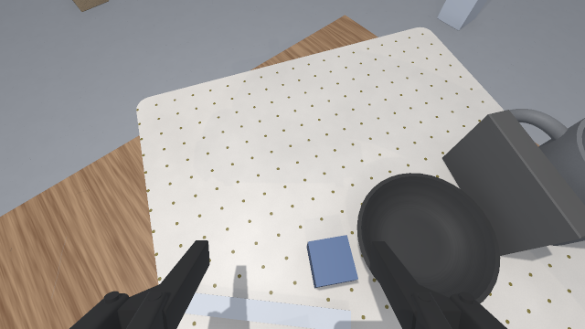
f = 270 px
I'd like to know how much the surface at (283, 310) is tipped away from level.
0°
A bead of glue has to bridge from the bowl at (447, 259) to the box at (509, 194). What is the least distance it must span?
1.0 cm
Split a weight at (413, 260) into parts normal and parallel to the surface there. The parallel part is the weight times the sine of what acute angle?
0°
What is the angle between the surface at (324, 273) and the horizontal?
0°
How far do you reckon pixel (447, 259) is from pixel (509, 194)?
6.3 cm
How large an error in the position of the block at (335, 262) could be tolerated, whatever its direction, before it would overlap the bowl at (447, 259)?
0.7 cm
